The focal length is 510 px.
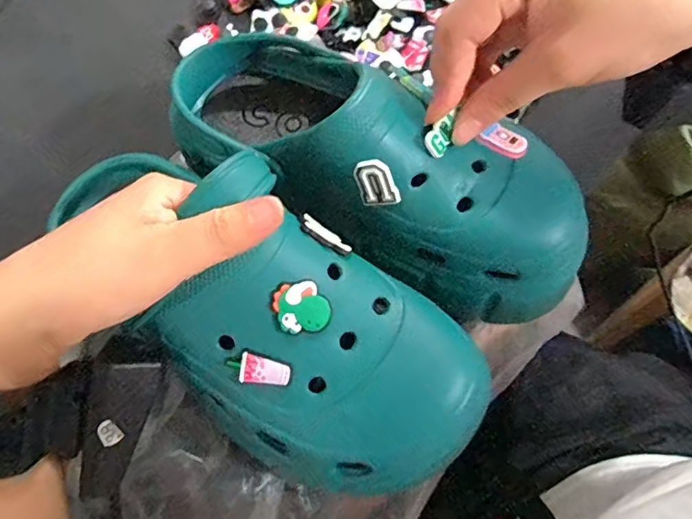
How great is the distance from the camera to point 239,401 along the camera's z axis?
243 millimetres

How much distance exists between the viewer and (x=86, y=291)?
202mm

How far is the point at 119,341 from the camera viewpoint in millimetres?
250

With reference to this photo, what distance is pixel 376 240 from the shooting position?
28.4cm

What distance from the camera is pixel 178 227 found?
0.674 feet

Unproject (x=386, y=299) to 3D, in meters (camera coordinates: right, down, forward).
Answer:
(0.019, 0.019, 0.245)

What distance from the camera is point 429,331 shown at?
0.248 m

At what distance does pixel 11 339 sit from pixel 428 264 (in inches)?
7.73

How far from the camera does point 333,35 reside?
1.341 feet

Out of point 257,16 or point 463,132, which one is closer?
point 463,132

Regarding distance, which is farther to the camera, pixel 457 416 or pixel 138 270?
pixel 457 416

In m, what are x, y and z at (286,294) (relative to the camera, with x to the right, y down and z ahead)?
(-0.027, 0.016, 0.231)

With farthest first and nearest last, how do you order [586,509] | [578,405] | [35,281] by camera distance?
[578,405]
[586,509]
[35,281]

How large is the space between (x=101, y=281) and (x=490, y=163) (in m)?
0.194

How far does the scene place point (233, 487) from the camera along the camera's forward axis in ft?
0.963

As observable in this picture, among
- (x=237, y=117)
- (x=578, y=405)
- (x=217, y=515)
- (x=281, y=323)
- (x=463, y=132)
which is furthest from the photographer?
(x=578, y=405)

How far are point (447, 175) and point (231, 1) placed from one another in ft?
0.969

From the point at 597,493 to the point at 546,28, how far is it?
14.80 inches

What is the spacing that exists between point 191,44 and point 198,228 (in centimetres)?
28.6

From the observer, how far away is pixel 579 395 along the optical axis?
52.5cm

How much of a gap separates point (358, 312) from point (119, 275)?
0.104 meters

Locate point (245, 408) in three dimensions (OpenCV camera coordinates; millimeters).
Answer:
(-48, 70, 242)

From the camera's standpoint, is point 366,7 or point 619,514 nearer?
point 619,514
